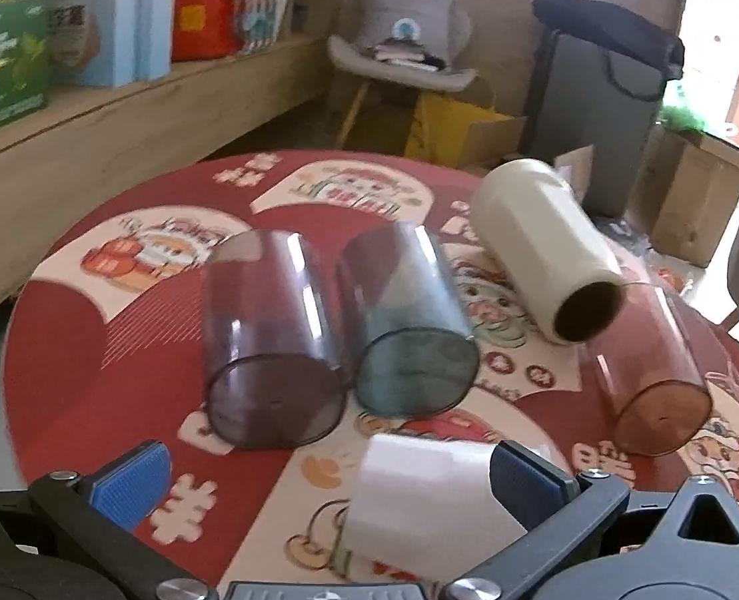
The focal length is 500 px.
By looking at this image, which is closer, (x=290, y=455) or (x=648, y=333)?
(x=290, y=455)

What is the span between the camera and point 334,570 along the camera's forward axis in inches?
7.03

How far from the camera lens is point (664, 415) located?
9.42 inches

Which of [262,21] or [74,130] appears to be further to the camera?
[262,21]

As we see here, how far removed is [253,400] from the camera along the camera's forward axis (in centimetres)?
20.1

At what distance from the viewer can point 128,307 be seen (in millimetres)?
286

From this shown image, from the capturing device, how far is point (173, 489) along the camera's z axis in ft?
0.63

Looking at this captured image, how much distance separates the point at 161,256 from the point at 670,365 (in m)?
0.34

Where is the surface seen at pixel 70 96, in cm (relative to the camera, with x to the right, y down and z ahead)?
(-49.4, -35.5, 68.3)

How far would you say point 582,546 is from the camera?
73mm

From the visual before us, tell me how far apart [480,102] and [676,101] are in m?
0.80

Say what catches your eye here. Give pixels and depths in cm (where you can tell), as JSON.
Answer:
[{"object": "grey chair", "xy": [449, 81], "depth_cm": 138.4}, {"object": "purple clear cup", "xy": [269, 342]}, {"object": "round red table", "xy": [82, 355], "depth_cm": 24.5}, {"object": "teal clear cup", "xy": [405, 327]}, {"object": "cream cup", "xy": [546, 248], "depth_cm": 32.3}, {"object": "white paper cup", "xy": [423, 508], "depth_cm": 16.2}]

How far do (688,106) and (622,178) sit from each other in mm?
445

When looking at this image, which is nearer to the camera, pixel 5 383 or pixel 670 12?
pixel 5 383

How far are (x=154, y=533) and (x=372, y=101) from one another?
167.1 cm

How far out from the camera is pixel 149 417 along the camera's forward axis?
0.22 meters

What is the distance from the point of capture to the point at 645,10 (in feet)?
4.71

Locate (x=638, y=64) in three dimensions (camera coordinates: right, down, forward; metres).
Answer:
(0.919, -0.799, 1.373)
